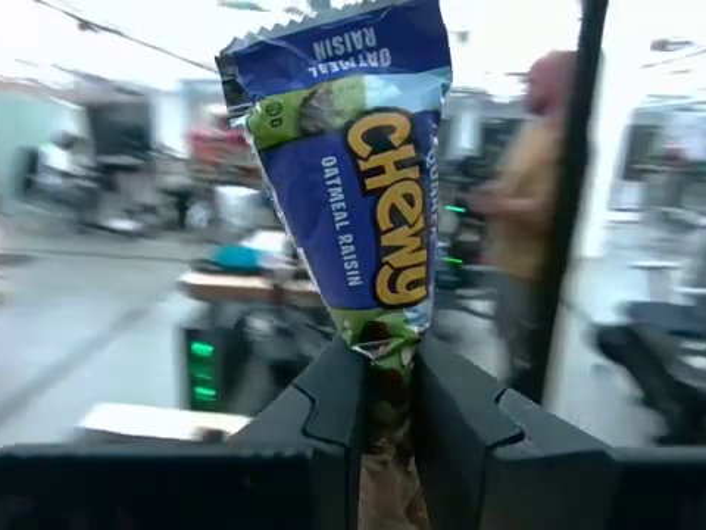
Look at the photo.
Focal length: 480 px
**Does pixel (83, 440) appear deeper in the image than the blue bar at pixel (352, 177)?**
yes

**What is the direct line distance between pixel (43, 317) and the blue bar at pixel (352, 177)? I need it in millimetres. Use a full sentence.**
The actual distance between pixel (43, 317) and the blue bar at pixel (352, 177) is close to 4022 millimetres.

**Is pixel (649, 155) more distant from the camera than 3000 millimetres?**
yes

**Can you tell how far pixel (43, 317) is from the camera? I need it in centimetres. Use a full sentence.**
The range from the camera to pixel (43, 317) is 339.2 centimetres.

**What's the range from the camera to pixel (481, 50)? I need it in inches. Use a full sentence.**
Pixel (481, 50) is at a depth of 138.5 inches.

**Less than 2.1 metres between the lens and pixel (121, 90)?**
no

